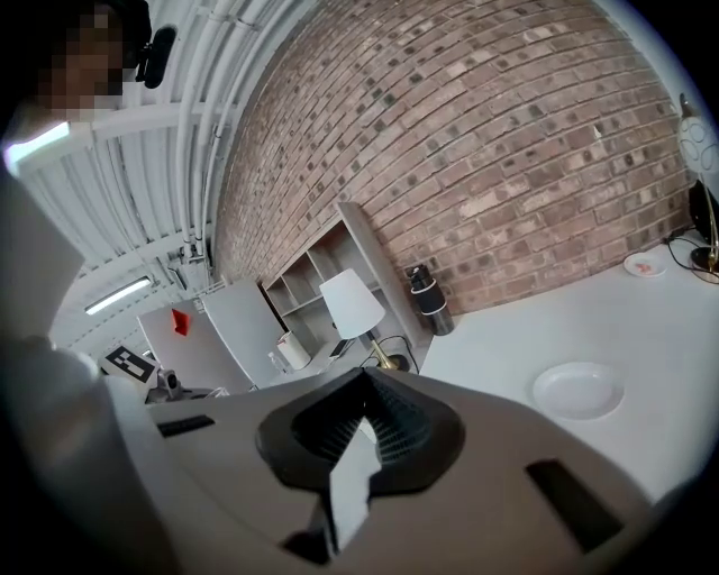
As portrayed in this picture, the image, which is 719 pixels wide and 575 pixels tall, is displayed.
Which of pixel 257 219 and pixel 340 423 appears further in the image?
pixel 257 219

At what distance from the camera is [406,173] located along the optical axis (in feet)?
1.651

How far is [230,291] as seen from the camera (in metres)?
1.232

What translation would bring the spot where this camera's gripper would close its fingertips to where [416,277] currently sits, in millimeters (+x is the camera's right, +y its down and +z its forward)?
(170, -73, 424)

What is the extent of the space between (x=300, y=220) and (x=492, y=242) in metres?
0.877

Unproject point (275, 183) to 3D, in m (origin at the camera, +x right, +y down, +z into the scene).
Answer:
(-0.523, -0.592, 0.849)

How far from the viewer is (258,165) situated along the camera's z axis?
34.14 inches

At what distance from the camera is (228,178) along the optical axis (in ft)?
3.781

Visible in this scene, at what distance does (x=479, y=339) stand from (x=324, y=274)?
2.052ft

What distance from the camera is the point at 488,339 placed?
0.410 meters

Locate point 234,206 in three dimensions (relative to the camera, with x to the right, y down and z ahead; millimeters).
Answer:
(-1195, -716, 1255)

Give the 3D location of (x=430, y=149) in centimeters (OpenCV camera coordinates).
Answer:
(20.5, -41.9, 43.0)

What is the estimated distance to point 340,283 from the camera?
47.7 cm

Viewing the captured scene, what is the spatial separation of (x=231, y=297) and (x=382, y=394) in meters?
1.609

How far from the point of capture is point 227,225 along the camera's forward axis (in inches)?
59.55

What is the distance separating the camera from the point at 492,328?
437mm

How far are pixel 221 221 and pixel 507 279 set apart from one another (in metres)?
2.533

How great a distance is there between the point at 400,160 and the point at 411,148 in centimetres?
5.3

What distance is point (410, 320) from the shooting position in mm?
640

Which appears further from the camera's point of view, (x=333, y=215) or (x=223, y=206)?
(x=223, y=206)

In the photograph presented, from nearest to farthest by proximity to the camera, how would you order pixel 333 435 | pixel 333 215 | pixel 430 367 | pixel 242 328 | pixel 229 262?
pixel 333 435 < pixel 430 367 < pixel 333 215 < pixel 242 328 < pixel 229 262

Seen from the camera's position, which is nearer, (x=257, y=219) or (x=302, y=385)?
(x=302, y=385)

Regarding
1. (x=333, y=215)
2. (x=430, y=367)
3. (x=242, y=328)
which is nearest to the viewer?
(x=430, y=367)

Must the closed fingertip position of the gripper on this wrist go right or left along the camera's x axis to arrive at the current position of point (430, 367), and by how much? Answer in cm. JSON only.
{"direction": "right", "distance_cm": 19.6}

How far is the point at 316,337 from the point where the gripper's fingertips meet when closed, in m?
1.228

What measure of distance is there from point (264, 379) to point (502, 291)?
5.535ft

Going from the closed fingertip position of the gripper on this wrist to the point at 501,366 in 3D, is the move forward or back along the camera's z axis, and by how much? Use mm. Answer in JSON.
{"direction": "forward", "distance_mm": 204}
